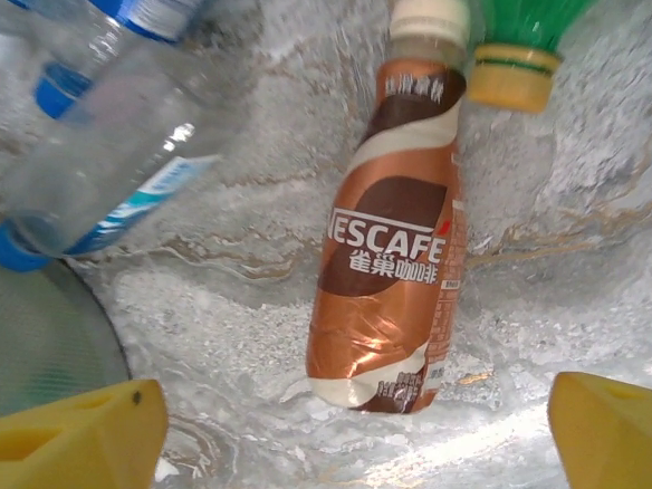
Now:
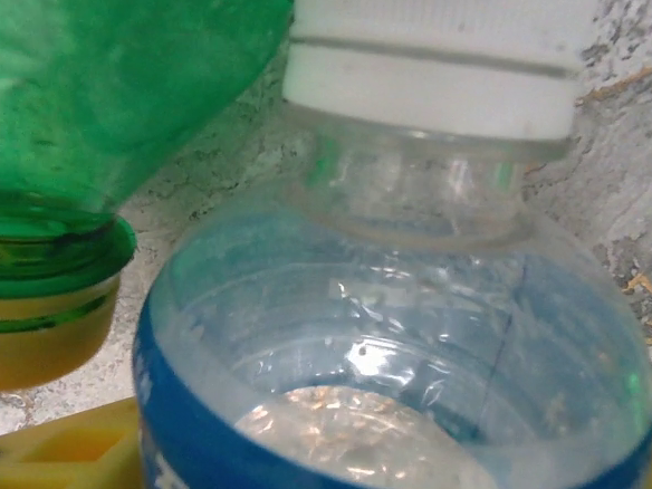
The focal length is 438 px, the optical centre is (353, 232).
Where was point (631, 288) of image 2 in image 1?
out of view
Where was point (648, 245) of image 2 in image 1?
out of view
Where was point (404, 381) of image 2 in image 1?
out of view
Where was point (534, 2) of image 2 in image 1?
out of view
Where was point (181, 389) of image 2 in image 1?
on the gripper
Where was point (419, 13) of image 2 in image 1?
out of view
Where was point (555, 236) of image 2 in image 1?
out of view
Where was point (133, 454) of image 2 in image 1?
on the gripper
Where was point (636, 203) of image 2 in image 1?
out of view
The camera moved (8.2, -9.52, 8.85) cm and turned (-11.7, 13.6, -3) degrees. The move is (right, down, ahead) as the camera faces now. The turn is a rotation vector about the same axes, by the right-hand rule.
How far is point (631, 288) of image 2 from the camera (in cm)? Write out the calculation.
Same point in image 1: out of view, so can't triangulate
Depth by eye ≈ 9.2 cm
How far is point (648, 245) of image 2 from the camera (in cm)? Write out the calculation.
Same point in image 1: out of view, so can't triangulate
Depth by eye ≈ 8.8 cm
